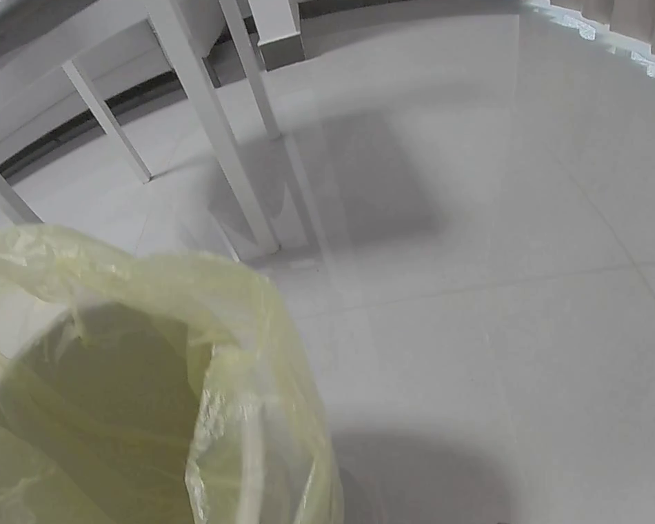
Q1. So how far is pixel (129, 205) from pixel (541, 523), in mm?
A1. 933mm.

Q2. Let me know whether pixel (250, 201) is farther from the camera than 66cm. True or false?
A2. False.

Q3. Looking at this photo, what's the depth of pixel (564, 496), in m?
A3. 0.252m.

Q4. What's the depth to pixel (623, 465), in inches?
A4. 10.0in.

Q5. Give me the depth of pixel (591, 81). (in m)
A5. 0.806m.

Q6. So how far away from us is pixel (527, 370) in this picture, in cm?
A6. 34.7cm.

